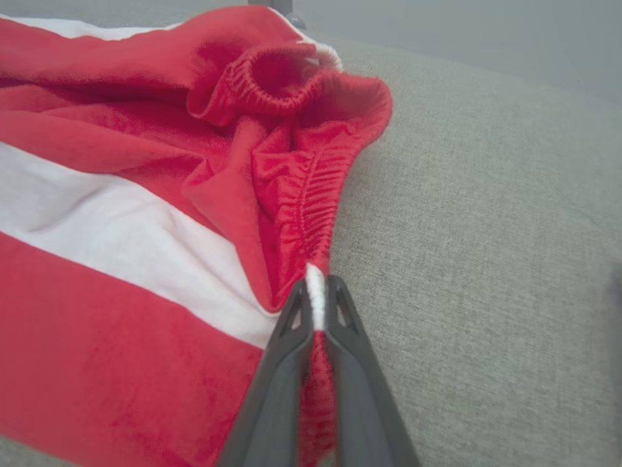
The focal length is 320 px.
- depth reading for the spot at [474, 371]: 4 in
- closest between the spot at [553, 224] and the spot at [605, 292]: The spot at [605, 292]
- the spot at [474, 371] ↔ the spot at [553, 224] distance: 3 in
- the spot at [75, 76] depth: 6 in
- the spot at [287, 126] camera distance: 6 in
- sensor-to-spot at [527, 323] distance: 4 in
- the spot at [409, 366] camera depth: 4 in
